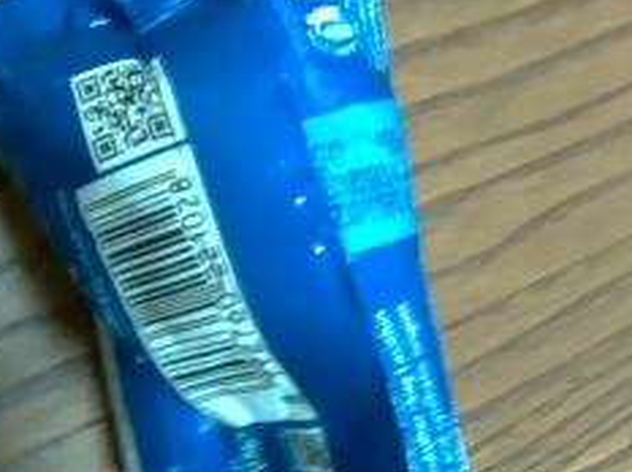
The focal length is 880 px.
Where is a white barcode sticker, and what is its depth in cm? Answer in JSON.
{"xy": [139, 204], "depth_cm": 10.3}
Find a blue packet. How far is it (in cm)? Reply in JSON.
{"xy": [172, 77], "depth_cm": 9.9}
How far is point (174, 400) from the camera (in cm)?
11.0
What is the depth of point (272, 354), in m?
0.101
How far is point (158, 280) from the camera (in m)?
0.105
